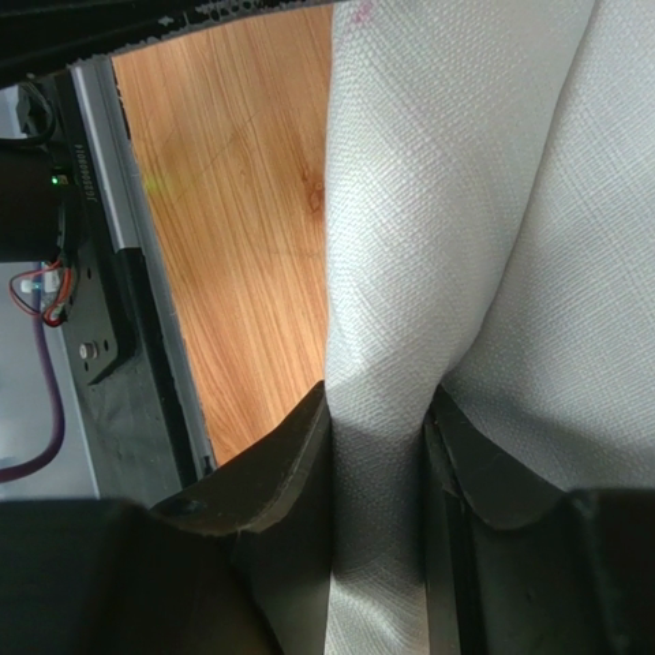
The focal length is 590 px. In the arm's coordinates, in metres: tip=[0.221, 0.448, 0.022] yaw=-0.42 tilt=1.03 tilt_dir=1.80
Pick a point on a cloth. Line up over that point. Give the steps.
Cloth: at (647, 183)
Going straight down, the gripper lands at: (408, 385)
Gap right in the picture ≈ 0.062 m
Gap up in the picture ≈ 0.048 m
Picture right, in the arm's axes = (cos(yaw), sin(yaw)) = (cos(-0.42), sin(-0.42)) = (0.913, -0.408)
Picture up, in the arm's axes = (-sin(yaw), cos(yaw)) = (0.408, 0.913)
Move = gap right × picture right + gap up × picture up = 0.062 × (0.913, -0.408) + 0.048 × (0.408, 0.913) = (0.076, 0.019) m
New position = tip + move = (0.221, 0.448) + (0.076, 0.019) = (0.297, 0.467) m
Length of the move = √(0.076² + 0.019²) = 0.078 m
Lined up before the move (within 0.02 m)? 0.078 ≥ 0.02, so no
